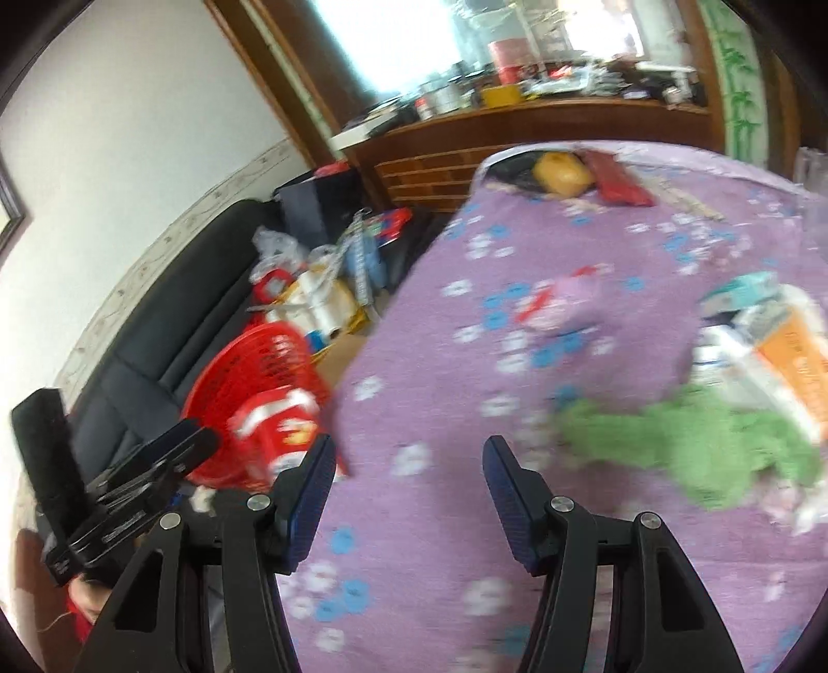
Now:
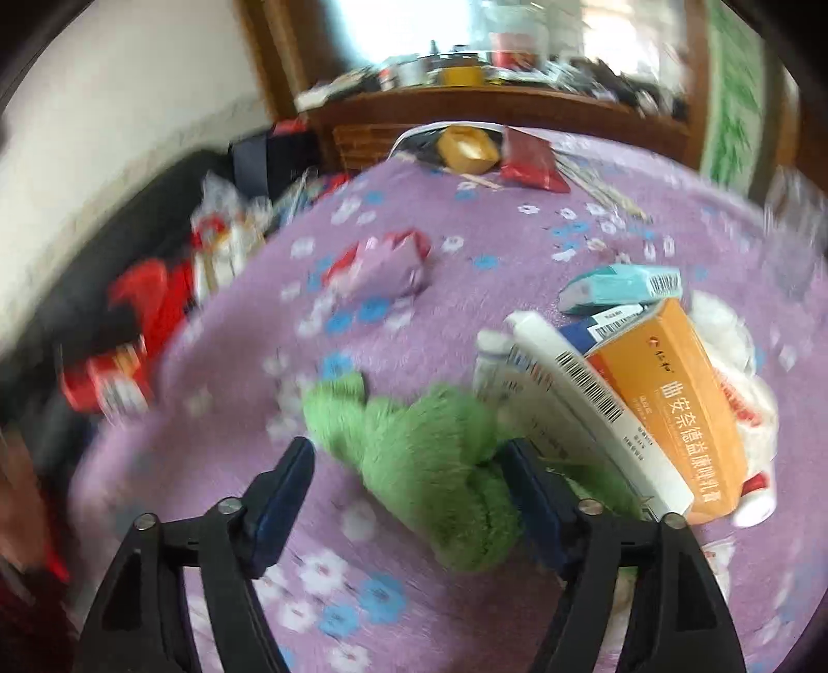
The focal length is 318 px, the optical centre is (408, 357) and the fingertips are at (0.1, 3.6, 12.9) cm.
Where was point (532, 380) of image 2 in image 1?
[729, 375]
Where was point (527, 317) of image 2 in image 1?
[714, 330]
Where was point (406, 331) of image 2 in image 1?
[614, 355]
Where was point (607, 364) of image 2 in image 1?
[767, 354]
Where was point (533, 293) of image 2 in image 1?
[683, 306]
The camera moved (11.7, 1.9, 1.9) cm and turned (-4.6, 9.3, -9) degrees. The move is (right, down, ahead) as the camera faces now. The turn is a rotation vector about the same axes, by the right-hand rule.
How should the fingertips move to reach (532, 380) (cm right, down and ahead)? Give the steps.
Match in image 1: (729, 375)
Lens distortion: too large to triangulate
Estimated depth ≈ 13.1 cm
Right of the camera ≈ 5.4 cm
Down from the camera ≈ 1.0 cm
From the fingertips = (right, down, depth) - fingertips = (5.4, 1.0, 13.1) - (0.1, 3.6, 12.9) = (5.3, -2.6, 0.2) cm
If I closed now, would that point be between the fingertips? no
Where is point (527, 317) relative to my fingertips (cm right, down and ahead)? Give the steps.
Match in image 1: (714, 330)
Lens distortion: too large to triangulate
Estimated depth ≈ 13.5 cm
Right of the camera ≈ 5.3 cm
Down from the camera ≈ -1.8 cm
From the fingertips = (right, down, depth) - fingertips = (5.3, -1.8, 13.5) - (0.1, 3.6, 12.9) = (5.2, -5.4, 0.6) cm
If I closed now, would that point be between the fingertips? no
